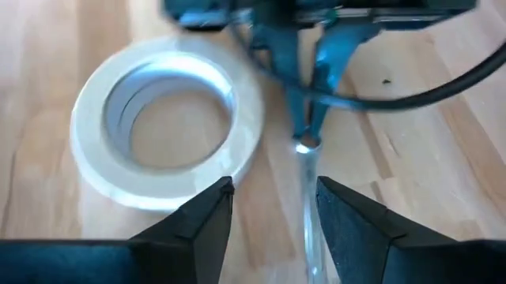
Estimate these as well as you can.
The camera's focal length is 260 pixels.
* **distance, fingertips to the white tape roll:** 13.2 centimetres
